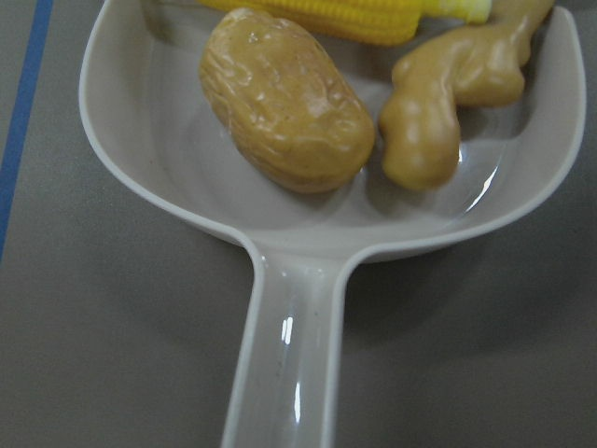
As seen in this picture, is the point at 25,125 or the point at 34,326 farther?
the point at 25,125

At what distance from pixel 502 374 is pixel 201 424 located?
0.14 meters

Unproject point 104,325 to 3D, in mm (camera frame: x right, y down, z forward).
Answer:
(-93, 47, 208)

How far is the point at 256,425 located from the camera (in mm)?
140

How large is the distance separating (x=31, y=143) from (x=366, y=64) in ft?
0.62

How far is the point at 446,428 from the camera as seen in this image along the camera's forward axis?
19.1 cm

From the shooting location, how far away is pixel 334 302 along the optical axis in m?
0.14

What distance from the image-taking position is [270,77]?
0.18 m

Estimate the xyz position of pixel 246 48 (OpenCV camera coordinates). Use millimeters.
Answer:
(-23, -78, 190)

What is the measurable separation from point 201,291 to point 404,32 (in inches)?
6.44

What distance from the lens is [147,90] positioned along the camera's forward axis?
0.24m

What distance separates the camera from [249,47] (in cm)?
19.0

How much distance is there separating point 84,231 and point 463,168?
0.20 meters

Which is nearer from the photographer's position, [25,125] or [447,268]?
[447,268]

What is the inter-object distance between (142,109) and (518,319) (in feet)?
0.71

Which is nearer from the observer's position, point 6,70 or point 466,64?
point 466,64

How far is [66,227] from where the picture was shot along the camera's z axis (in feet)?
0.73

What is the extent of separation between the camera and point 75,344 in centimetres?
20.6

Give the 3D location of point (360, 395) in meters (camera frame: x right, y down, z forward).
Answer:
(0.028, 0.076, 0.196)

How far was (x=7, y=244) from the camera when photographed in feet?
0.72

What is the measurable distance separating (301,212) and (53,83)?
16.2 cm
